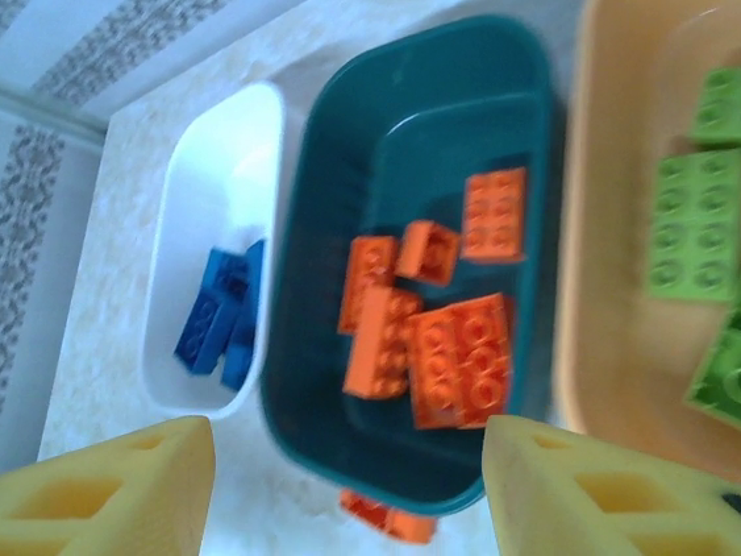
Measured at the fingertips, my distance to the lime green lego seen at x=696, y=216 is 20 cm.
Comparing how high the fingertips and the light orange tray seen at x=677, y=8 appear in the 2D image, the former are lower.
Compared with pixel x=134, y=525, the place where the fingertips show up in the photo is higher.
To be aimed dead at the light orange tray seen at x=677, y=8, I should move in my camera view up.
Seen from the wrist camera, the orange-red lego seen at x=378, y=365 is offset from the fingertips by 2 cm right.
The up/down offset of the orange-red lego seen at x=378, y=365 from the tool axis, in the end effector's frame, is 12 cm down.
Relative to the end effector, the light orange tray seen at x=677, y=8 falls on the right.
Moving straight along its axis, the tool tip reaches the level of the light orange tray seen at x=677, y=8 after 20 cm.
